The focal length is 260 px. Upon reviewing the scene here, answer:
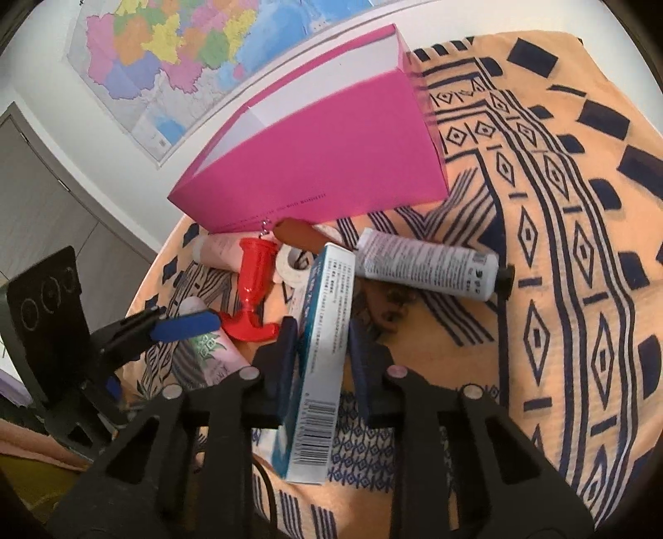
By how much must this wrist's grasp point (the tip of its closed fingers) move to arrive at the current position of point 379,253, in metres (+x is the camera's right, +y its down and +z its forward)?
(0.033, -0.041, 0.017)

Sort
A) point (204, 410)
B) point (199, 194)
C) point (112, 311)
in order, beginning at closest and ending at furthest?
point (204, 410) < point (199, 194) < point (112, 311)

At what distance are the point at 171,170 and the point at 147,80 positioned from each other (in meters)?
0.334

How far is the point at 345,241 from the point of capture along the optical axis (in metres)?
0.203

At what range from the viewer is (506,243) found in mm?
124

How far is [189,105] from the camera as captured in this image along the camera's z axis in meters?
0.456

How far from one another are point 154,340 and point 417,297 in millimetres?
187

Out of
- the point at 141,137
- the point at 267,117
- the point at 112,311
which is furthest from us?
the point at 112,311

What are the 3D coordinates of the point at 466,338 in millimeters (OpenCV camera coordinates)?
(75, 40, 112)

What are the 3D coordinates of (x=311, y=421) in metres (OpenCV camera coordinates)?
(-0.004, 0.065, 0.089)

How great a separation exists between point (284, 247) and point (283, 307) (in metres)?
0.052

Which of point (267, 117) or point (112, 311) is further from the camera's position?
point (112, 311)

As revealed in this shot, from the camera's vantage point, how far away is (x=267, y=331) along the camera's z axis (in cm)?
17.7

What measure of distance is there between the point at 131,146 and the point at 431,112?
0.904 meters

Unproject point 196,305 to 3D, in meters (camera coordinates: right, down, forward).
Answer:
(-0.125, 0.045, 0.230)

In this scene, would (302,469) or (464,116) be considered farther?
(464,116)

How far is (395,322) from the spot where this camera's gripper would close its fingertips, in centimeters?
4.3

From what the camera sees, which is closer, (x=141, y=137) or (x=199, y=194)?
(x=199, y=194)

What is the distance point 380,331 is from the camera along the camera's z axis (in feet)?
0.465

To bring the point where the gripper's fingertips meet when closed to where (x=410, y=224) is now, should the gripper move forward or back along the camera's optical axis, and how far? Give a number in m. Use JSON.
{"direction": "forward", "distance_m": 0.046}

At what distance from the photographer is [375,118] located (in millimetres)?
132

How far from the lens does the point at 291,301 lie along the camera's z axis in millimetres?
200

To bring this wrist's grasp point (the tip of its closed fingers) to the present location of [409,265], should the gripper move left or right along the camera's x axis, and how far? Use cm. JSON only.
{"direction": "right", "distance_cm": 4.5}

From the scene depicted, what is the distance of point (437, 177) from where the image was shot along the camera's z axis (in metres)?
0.157

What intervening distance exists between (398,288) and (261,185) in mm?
141

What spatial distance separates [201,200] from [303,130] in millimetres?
155

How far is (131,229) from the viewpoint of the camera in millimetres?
1170
